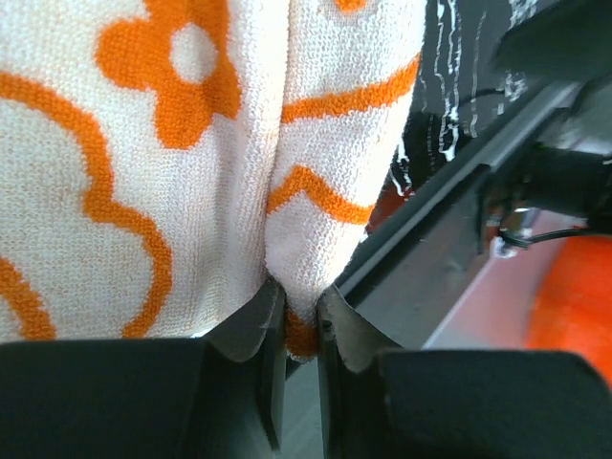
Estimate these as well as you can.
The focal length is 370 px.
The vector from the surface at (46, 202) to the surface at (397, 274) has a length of 22.1cm.
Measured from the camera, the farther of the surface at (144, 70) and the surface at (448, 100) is the surface at (448, 100).
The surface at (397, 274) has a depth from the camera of 26.9cm.
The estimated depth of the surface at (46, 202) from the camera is 9.7cm.
